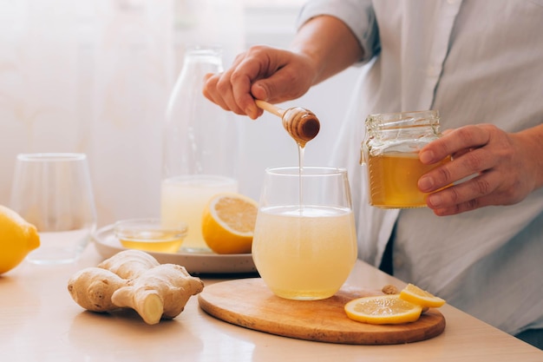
I'm curious how wide the glass bottle at (195, 148) is.
It measures about 8.3 cm.
Looking at the picture, what's the actual width of the glass honey jar at (398, 156)?
Just about 7.8 cm.
How about the stemless drinking glass at (304, 231), does it exceed 15 cm across?
No
